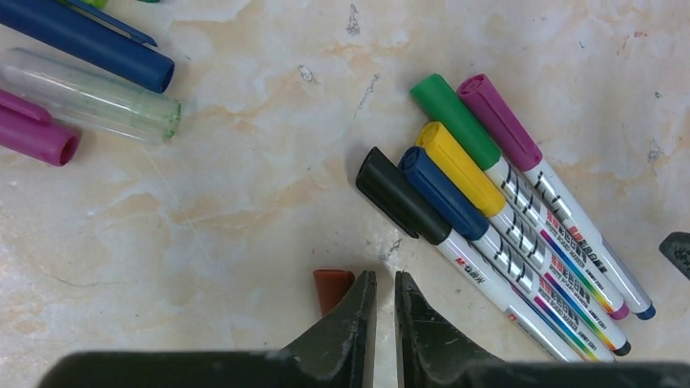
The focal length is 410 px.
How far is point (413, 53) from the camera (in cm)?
15.2
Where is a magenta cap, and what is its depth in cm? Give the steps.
Pixel: (13, 123)
Edge pixels: (10, 148), (29, 102)
Apparent span = √((29 - 10)² + (148 - 102)²) = 50 px
Real span ≈ 1.3 cm
Distance = focal length × real span / apparent span = 410 × 1.3 / 50 = 10.7 cm
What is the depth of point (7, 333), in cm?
11.8
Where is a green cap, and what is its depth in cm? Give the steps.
Pixel: (435, 96)
Edge pixels: (422, 81), (493, 163)
Apparent span = √((493 - 422)² + (163 - 81)²) = 108 px
Real span ≈ 4.0 cm
Distance = focal length × real span / apparent span = 410 × 4.0 / 108 = 15.2 cm
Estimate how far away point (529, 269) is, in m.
0.166
